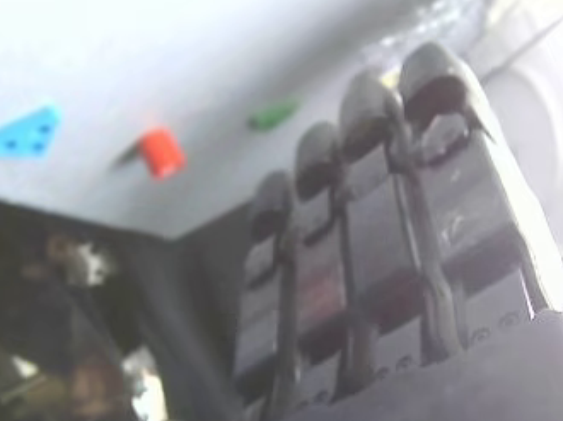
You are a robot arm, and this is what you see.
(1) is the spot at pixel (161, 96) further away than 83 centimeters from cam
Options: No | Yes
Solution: No
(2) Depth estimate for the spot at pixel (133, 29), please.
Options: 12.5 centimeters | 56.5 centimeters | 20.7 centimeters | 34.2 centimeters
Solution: 34.2 centimeters
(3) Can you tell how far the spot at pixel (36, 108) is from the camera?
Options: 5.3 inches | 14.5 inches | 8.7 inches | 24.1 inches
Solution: 14.5 inches
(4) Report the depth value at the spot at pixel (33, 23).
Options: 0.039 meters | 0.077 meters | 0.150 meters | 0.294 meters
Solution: 0.294 meters
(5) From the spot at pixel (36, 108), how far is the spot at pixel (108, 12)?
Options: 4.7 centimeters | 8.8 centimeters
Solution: 8.8 centimeters
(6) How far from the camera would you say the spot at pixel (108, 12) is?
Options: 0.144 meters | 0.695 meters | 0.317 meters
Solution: 0.317 meters
